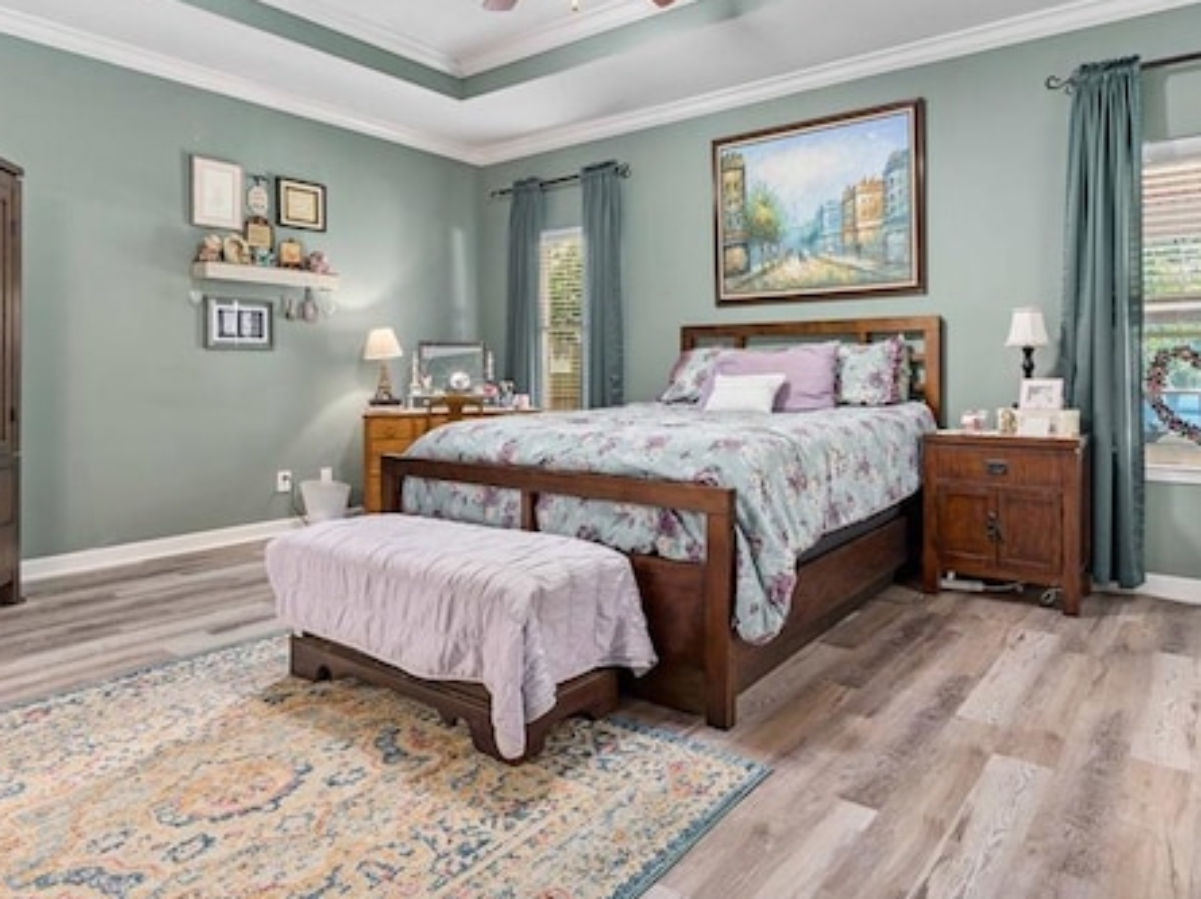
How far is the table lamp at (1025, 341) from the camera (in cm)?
367.8
